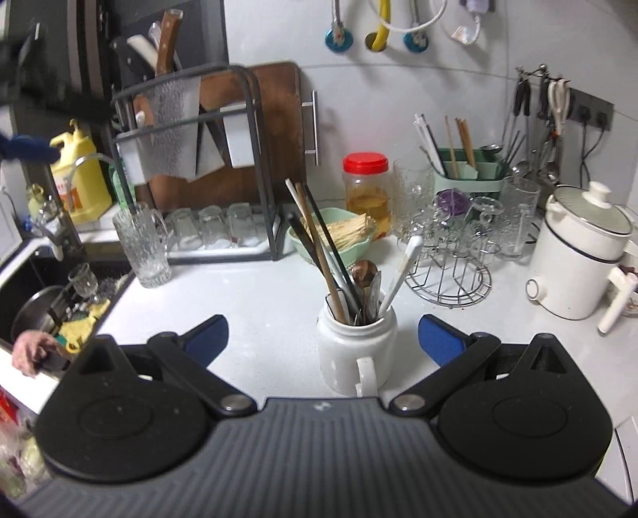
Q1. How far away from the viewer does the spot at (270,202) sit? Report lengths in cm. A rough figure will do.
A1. Approx. 57 centimeters

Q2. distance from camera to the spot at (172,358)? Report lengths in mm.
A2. Approx. 71 millimeters

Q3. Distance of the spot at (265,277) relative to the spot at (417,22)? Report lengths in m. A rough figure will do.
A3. Approx. 0.58 meters

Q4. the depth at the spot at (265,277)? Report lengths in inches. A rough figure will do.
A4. Approx. 21 inches

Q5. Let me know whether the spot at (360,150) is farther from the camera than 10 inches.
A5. Yes

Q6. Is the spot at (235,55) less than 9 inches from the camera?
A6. No

